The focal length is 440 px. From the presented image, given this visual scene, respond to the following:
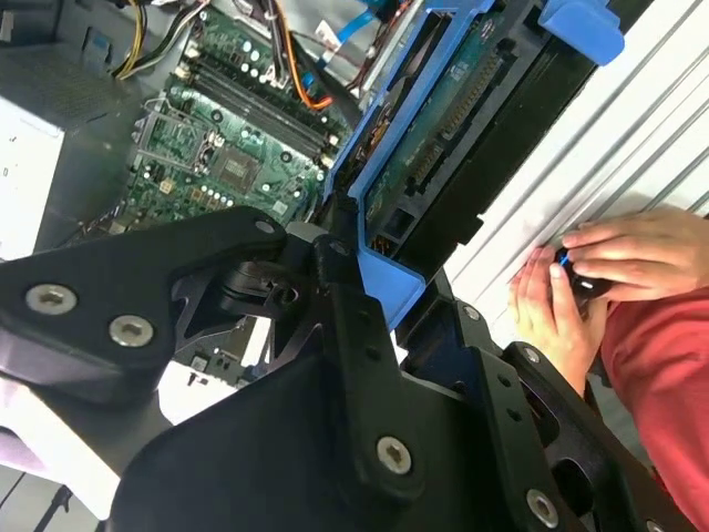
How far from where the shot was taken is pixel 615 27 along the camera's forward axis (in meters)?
0.093

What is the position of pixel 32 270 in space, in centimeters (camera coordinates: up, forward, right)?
(-0.1, 6.7, -4.9)

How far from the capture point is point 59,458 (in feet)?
0.206

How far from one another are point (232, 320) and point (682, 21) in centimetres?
47.5

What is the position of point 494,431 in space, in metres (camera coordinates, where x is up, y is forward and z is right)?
(-0.030, 0.078, 0.025)

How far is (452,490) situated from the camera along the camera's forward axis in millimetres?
70

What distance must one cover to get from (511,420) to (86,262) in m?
0.081

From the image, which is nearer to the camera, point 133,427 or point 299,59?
point 133,427

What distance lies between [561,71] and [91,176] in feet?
1.255

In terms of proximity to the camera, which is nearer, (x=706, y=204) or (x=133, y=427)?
(x=133, y=427)

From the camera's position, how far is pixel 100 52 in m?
0.401

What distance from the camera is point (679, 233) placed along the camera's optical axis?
0.414 meters

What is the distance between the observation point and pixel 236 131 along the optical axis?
424 mm

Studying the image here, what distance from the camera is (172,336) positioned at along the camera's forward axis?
0.069 m

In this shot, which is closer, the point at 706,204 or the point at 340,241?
the point at 340,241

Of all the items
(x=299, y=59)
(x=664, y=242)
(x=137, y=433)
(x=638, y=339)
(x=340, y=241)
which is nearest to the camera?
(x=137, y=433)

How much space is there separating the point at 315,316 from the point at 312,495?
4.0 centimetres

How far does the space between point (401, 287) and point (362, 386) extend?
0.056 metres

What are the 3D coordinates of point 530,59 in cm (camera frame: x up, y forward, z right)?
(4.8, 10.2, 4.2)

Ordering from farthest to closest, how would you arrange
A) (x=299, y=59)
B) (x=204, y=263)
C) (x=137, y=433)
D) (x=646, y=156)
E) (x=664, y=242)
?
(x=646, y=156) → (x=664, y=242) → (x=299, y=59) → (x=204, y=263) → (x=137, y=433)

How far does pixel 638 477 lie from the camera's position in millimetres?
88

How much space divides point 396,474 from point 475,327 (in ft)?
0.211

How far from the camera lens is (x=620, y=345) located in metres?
0.721
